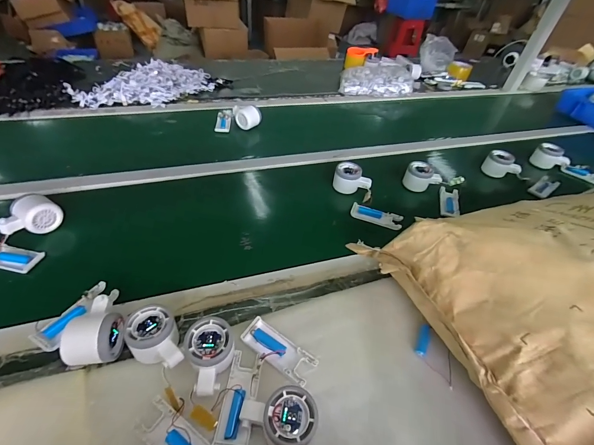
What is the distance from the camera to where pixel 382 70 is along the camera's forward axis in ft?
3.683

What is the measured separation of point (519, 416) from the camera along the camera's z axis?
0.293 metres

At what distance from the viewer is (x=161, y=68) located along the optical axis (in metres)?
0.966

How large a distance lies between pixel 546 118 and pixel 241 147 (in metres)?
1.255

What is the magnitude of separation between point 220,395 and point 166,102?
0.856 metres

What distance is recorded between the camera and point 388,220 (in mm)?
618

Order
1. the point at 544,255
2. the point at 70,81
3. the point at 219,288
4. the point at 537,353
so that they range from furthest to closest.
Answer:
the point at 70,81
the point at 219,288
the point at 544,255
the point at 537,353

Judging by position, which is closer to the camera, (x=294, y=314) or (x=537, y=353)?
(x=537, y=353)

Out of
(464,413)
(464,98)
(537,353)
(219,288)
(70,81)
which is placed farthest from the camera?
(464,98)

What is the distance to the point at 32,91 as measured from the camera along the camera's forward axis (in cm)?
85.8

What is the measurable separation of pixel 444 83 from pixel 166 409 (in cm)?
142.2

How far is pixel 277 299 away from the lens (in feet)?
1.524

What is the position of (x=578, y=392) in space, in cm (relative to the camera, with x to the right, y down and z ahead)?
(24.6, 14.8, 26.3)

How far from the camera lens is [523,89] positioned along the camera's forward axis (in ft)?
4.246

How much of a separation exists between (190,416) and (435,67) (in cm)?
156.0

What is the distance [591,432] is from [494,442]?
0.129 metres

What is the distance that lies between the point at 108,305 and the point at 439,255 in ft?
1.426

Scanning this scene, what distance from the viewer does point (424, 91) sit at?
1211 millimetres

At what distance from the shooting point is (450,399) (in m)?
0.395

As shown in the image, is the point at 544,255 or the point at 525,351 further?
the point at 544,255

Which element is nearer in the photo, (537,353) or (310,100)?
(537,353)

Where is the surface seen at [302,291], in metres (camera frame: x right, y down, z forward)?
(0.009, 0.111, 0.478)

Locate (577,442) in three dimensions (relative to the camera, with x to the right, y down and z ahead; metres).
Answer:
(0.245, 0.193, 0.263)
